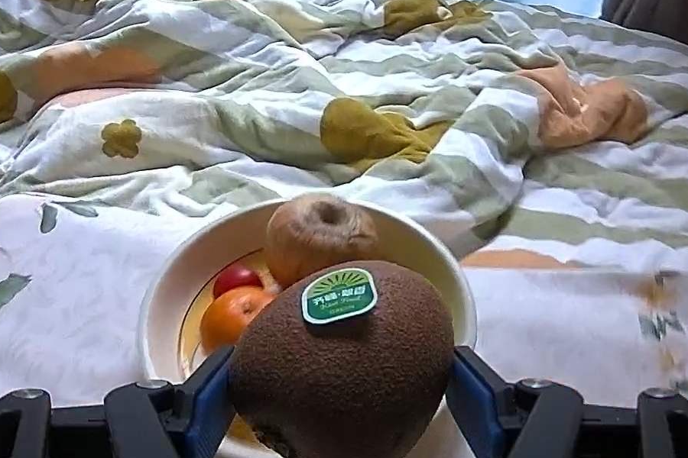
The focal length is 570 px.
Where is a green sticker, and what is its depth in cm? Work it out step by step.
Location: (342, 295)
Edges: (301, 305), (374, 285)
Size in pixels = √((374 - 301)² + (305 - 285)²) = 76 px
Physical size ≈ 1.6 cm
Depth = focal length × physical size / size in pixels = 570 × 1.6 / 76 = 12.0 cm
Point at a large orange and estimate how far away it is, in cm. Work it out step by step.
Location: (219, 326)
Edges: (203, 346), (254, 286)
Size in pixels = √((254 - 203)² + (346 - 286)²) = 79 px
Physical size ≈ 4.4 cm
Depth = focal length × physical size / size in pixels = 570 × 4.4 / 79 = 31.7 cm
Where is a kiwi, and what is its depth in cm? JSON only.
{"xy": [342, 398], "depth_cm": 10.6}
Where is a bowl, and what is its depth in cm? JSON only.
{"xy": [176, 298], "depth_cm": 34.8}
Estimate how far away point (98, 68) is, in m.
0.883
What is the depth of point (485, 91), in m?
0.807
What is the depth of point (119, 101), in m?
0.811
